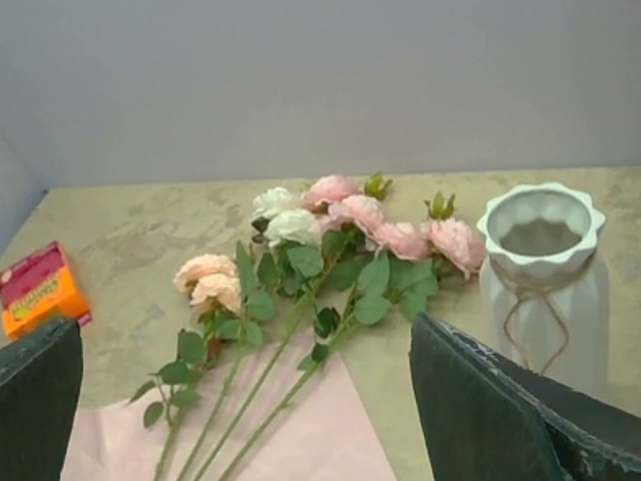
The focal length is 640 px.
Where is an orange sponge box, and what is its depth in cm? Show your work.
Pixel: (38, 289)
Edge pixels: (2, 314), (73, 280)
Span in pixels = √((73 − 2)² + (314 − 280)²) = 79 px
Physical span ≈ 10.6 cm
Distance from the camera = focal length × physical span / span in pixels = 640 × 10.6 / 79 = 85.9 cm
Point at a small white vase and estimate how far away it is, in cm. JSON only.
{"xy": [542, 276], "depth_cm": 38.1}
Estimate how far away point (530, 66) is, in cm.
65.9
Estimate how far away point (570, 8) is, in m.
0.60
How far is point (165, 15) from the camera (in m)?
0.77
